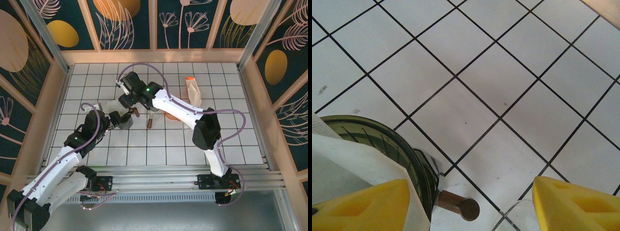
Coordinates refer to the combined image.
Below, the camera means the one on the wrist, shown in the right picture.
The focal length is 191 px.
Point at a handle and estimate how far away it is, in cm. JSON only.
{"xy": [449, 199], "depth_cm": 18.8}
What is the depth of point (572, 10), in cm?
36.7
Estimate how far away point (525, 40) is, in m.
0.341
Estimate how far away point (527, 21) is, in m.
0.352
